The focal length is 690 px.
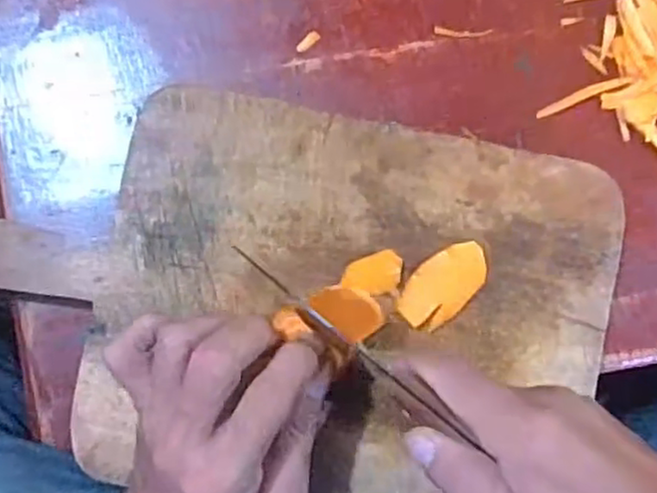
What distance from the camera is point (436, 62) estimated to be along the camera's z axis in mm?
441

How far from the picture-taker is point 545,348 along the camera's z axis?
1.322 feet

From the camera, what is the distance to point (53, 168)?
0.418 m

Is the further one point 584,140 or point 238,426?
point 584,140

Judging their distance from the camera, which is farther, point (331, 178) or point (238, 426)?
point (331, 178)

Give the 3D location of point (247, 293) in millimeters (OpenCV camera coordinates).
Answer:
(-47, 27, 397)

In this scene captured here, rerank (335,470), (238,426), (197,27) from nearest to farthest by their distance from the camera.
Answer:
(238,426) → (335,470) → (197,27)

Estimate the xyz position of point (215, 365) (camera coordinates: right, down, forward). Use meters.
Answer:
(-0.049, 0.051, 0.296)

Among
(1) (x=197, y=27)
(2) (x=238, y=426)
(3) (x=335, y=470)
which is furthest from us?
(1) (x=197, y=27)

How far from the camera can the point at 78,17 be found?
433 mm

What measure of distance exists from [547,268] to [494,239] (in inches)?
1.41

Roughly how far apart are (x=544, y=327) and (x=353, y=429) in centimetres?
12.7

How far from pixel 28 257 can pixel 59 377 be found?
7.4cm

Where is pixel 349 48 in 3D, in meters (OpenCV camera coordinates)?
(0.013, -0.123, 0.436)

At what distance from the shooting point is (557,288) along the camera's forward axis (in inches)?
15.94

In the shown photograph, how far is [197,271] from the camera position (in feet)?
1.295

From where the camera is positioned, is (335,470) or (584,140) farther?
(584,140)

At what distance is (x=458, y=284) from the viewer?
40.1 cm

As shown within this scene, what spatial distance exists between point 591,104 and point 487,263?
0.428 ft

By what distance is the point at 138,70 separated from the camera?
0.431 metres

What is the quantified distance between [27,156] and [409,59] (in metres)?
0.242

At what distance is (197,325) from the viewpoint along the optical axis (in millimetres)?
310

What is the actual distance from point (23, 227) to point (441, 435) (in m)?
0.270
